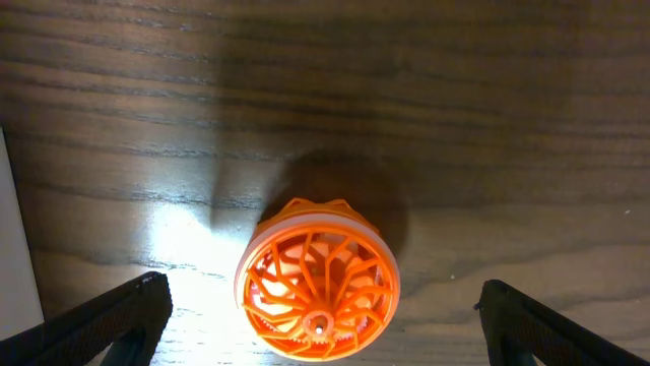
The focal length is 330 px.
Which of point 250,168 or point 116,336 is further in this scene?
point 250,168

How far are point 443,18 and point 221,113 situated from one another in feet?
0.254

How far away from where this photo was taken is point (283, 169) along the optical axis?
115 mm

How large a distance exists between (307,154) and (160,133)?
1.95 inches

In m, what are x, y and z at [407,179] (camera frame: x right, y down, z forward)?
(0.031, -0.001, 0.117)

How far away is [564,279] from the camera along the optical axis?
0.131m

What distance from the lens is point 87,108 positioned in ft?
0.351

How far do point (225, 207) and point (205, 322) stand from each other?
0.164 ft

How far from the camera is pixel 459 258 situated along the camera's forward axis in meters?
0.127

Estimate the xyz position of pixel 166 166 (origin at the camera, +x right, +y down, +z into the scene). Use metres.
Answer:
(-0.054, -0.005, 0.113)

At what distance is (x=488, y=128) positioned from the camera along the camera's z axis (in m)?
0.114

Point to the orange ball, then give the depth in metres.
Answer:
[317,280], 0.099 metres

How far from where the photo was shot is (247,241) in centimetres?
12.2

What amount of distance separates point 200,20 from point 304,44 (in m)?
0.033

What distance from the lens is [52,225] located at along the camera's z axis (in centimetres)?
11.7

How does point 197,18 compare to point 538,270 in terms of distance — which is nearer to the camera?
point 197,18

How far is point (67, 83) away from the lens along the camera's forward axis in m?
0.105

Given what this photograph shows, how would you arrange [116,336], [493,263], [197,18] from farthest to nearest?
[493,263] > [197,18] > [116,336]
